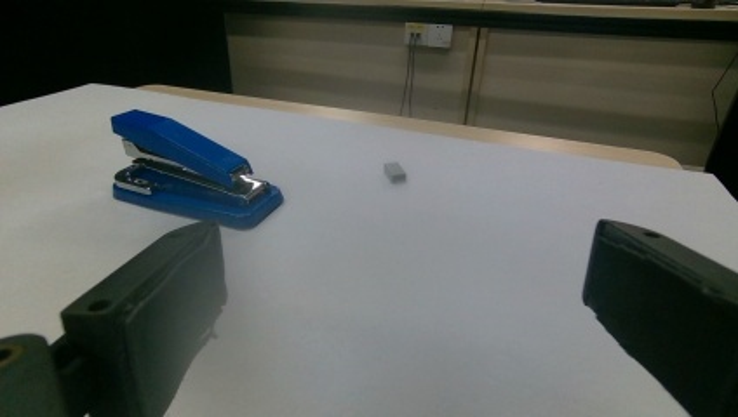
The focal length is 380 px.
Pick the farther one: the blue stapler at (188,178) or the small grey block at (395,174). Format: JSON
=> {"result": "small grey block"}
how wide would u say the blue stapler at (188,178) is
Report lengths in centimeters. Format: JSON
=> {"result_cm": 5.8}
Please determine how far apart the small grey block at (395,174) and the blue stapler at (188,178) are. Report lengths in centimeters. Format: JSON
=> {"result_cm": 16.1}
